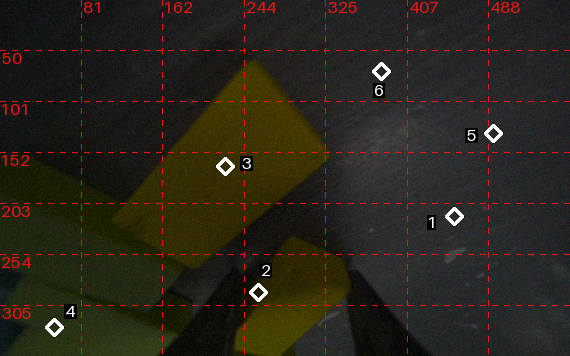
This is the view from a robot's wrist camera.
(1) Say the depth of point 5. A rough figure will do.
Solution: roughly 69 mm
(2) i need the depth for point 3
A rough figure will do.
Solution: roughly 51 mm
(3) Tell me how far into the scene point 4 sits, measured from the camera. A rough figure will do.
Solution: roughly 75 mm
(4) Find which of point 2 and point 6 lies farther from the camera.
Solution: point 2
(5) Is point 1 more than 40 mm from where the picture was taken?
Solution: yes
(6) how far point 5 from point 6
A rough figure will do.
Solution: roughly 48 mm
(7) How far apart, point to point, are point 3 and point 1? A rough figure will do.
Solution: roughly 95 mm
